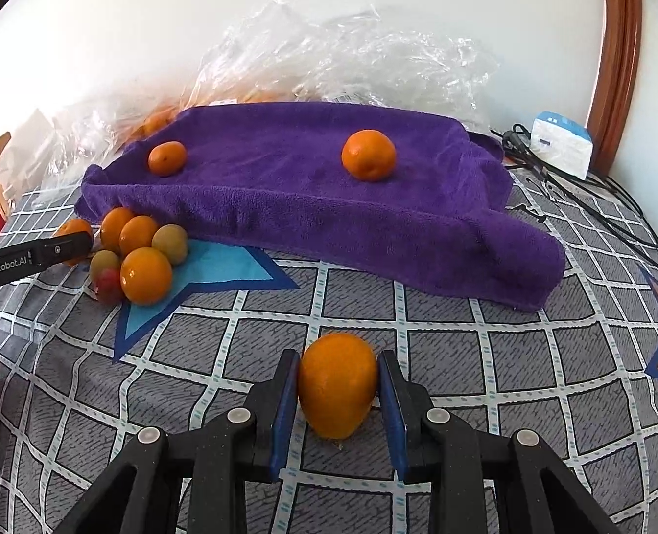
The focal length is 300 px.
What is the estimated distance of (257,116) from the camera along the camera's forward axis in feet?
1.069

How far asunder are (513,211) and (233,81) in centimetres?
40.9

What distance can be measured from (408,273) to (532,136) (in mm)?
318

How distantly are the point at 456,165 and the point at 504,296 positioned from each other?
129 mm

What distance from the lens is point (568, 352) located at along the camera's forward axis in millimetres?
119

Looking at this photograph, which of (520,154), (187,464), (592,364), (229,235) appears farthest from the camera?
(520,154)

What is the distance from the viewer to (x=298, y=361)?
10.9cm

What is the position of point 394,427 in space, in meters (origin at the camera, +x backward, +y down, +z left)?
(-0.075, 0.045, -0.018)

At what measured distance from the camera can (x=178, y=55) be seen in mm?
391

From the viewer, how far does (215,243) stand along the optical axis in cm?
19.4

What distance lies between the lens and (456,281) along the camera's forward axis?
0.499 feet

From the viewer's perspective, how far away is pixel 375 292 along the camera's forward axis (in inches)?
6.33

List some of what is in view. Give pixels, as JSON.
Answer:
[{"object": "raised purple towel", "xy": [284, 184]}]

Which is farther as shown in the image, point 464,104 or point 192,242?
point 464,104

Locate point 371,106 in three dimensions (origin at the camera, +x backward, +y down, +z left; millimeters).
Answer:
(-298, -177, -46)

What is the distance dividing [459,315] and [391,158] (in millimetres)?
131

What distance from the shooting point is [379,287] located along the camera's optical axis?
6.43 inches

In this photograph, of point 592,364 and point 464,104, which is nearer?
point 592,364
